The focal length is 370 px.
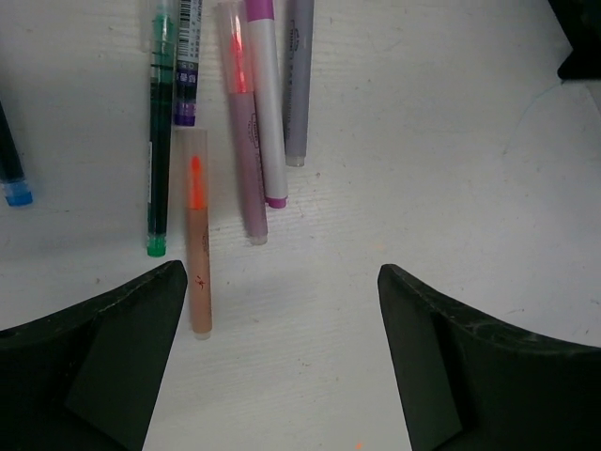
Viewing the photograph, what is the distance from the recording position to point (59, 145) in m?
0.164

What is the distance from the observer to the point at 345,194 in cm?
22.4

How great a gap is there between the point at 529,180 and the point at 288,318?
0.206m

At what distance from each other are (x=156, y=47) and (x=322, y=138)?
9.4cm

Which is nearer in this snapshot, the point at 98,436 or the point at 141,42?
the point at 98,436

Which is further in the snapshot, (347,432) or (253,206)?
(347,432)

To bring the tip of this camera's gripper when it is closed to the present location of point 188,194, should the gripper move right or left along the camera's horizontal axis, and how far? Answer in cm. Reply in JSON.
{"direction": "left", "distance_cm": 4.8}

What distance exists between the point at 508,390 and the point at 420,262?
0.213 meters

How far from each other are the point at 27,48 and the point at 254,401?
237mm

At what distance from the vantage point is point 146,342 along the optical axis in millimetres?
113

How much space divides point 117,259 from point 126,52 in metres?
0.100

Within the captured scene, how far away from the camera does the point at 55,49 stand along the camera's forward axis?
0.499ft

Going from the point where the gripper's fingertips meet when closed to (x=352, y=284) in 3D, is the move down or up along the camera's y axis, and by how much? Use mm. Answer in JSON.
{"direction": "down", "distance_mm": 21}

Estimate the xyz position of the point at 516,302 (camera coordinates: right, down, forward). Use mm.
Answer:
(196, 64, 320)

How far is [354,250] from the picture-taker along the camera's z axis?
0.241 meters

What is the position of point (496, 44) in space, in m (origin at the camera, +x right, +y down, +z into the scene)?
(0.125, -0.113, 0.224)

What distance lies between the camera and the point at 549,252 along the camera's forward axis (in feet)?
1.022

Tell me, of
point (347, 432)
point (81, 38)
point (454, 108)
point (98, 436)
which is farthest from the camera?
point (347, 432)

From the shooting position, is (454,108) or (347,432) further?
(347,432)

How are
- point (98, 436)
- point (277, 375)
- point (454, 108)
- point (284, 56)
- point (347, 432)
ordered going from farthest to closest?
point (347, 432), point (277, 375), point (454, 108), point (284, 56), point (98, 436)

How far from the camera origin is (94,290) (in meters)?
0.192

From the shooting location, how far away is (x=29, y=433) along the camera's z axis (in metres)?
0.068

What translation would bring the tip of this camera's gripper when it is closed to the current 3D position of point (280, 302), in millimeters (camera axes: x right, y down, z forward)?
(-3, 30, 86)

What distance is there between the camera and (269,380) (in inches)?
10.00

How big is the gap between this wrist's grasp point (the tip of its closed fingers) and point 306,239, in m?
0.078

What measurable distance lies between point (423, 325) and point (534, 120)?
23.1cm

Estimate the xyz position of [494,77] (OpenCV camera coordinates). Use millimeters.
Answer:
(128, -96, 232)
